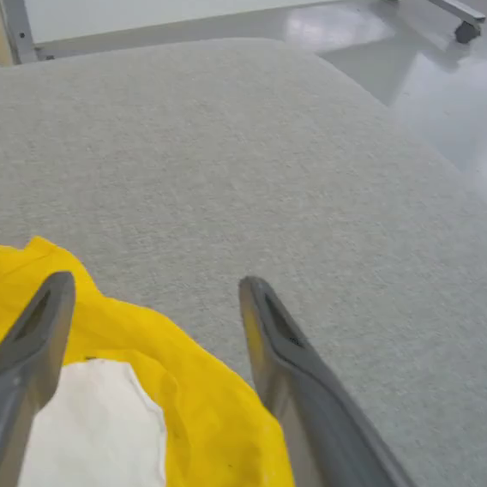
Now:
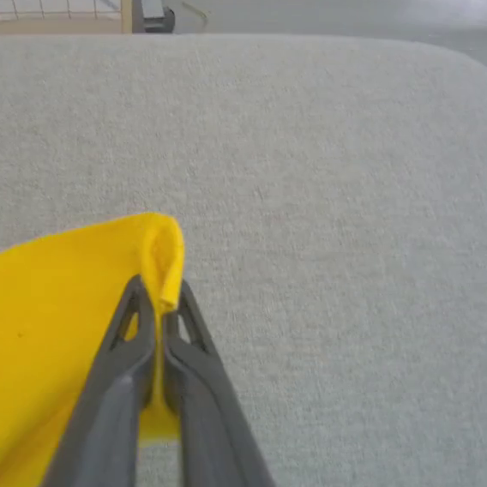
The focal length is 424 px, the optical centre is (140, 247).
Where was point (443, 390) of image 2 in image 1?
[260, 264]
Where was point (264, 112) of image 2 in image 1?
[90, 101]
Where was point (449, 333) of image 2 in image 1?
[260, 223]
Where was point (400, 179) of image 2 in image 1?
[209, 126]
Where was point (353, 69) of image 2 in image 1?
[166, 62]
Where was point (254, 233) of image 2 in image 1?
[83, 183]
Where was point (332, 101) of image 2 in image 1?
[148, 85]
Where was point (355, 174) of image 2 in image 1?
[170, 129]
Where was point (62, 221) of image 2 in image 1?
out of view
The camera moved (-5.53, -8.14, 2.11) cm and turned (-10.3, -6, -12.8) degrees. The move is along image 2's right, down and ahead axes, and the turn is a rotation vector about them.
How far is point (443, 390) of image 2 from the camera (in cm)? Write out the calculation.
In image 1: (260, 264)
Lens distortion: too large to triangulate
Depth by eye ~ 19.6 cm
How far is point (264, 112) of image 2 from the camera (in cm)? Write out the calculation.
In image 1: (90, 101)
Lens distortion: small
With the camera's turn undone = (90, 101) rotated by (10.3, 6, 12.8) degrees = (177, 7)
Parallax in y = 7 - 112 = -105 px
Pixels from centre = 7 - 247 = -240 px
Depth = (focal length * move down - pixels from centre * move ahead) / parallax = (424 * (-8.14) - (-240) * 2.11) / (-105) = (-3451.36 - (-506.4)) / (-105) = -2944.96 / (-105) = 28.0 cm
